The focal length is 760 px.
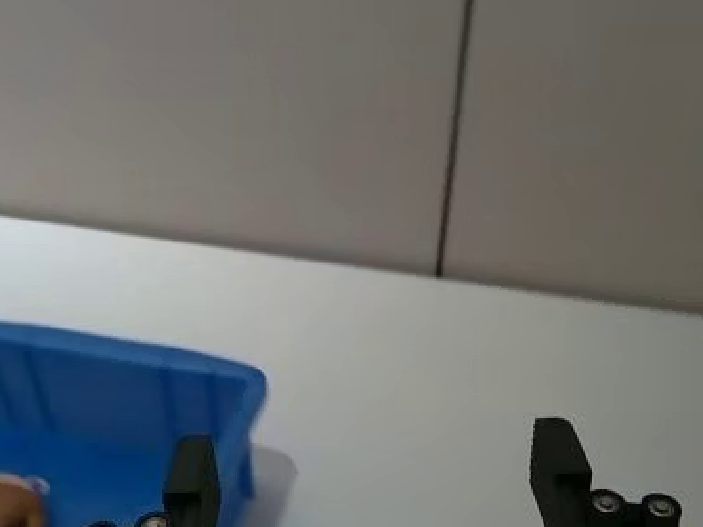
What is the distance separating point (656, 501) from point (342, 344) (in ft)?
1.11

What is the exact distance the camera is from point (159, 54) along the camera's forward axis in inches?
19.15

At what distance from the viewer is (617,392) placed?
454 millimetres

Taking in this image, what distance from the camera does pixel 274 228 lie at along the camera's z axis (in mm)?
548

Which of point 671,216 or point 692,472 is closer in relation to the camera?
point 692,472

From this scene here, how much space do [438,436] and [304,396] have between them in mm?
82

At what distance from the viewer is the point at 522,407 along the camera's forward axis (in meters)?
0.44

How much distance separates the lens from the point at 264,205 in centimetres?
53.9

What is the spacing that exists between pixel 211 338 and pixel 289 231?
107 mm

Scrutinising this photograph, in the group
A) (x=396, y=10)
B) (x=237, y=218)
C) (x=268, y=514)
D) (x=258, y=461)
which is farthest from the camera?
(x=237, y=218)

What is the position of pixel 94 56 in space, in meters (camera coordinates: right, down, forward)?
(-0.170, -0.138, 0.497)

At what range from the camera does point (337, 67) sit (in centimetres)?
46.8

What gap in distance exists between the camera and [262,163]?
1.704 ft

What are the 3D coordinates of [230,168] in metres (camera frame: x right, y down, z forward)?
(-0.085, -0.066, 0.526)

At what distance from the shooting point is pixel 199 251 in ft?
1.81

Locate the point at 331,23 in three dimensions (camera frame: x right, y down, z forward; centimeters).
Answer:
(-1.2, -14.5, 45.3)

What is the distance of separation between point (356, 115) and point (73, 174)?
0.22m

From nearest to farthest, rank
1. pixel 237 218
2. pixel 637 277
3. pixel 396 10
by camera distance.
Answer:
1. pixel 396 10
2. pixel 637 277
3. pixel 237 218

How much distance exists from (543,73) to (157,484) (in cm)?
31.6

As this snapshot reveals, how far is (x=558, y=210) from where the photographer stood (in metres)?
0.49

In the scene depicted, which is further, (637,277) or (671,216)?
(637,277)

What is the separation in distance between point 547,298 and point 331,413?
0.18m

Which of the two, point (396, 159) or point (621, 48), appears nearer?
point (621, 48)
